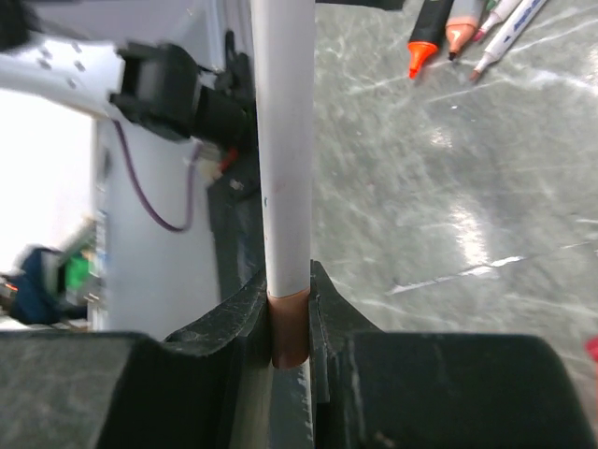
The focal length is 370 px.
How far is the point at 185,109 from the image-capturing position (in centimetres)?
37.5

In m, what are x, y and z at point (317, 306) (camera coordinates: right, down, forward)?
(0.003, 0.022, 0.095)

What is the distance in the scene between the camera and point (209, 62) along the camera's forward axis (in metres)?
0.563

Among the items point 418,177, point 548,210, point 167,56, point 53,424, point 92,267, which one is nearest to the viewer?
point 53,424

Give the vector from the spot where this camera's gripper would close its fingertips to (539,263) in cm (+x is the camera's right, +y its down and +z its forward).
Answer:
(15.6, 0.8, 8.5)

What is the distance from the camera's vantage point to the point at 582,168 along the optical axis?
8.88 inches

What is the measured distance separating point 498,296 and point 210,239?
35.1 cm

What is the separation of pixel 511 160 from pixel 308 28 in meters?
0.232

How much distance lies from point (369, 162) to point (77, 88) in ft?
0.939

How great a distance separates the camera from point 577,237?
223 mm

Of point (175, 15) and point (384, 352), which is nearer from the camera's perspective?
point (384, 352)

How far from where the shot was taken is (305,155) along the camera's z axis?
8.2cm

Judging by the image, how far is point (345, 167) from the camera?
1.160 feet

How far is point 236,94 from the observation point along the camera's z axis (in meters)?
0.474

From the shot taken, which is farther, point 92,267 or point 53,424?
point 92,267

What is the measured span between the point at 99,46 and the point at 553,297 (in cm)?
43.5

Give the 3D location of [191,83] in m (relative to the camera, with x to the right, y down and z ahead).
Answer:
(-0.118, -0.142, 0.376)

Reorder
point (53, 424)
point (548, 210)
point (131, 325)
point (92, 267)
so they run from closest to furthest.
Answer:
point (53, 424)
point (548, 210)
point (131, 325)
point (92, 267)

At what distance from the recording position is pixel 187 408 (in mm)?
49

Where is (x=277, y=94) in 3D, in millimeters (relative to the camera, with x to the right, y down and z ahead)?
(-6, -26, 75)

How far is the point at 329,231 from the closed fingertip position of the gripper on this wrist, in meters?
0.209

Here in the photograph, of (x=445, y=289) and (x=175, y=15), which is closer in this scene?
(x=445, y=289)

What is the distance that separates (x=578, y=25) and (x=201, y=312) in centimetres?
46.6

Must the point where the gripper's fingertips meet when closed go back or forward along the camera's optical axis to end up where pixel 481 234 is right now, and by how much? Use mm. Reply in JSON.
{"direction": "forward", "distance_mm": 112}

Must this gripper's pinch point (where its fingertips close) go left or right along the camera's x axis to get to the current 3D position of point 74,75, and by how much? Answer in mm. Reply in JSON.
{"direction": "left", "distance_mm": 213}

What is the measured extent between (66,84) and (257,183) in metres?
0.208

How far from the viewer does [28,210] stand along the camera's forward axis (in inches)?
38.11
